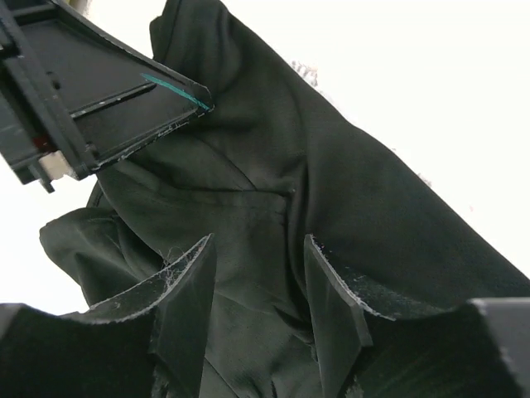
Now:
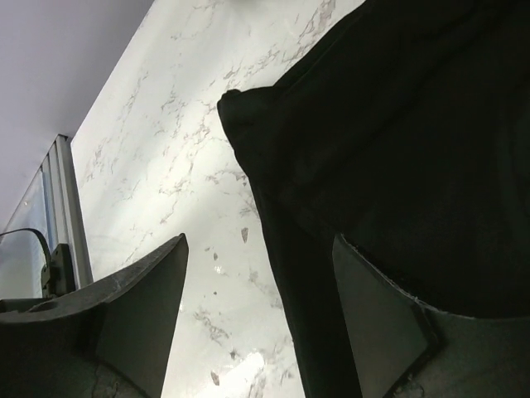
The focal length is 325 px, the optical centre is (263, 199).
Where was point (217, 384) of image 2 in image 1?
out of view
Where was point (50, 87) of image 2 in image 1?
out of view
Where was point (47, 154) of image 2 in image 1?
out of view
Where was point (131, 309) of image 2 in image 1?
on the gripper
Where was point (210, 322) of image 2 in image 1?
out of view
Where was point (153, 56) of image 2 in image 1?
out of view
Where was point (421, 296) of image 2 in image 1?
on the gripper
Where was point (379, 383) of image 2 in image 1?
on the gripper
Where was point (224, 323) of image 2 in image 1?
out of view
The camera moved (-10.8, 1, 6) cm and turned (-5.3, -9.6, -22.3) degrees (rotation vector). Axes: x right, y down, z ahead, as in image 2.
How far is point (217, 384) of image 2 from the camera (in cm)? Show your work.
Same point in image 1: out of view, so can't triangulate
Depth by eye ≈ 22.6 cm
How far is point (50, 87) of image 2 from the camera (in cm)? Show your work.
Same point in image 1: out of view, so can't triangulate
Depth by eye ≈ 48.2 cm
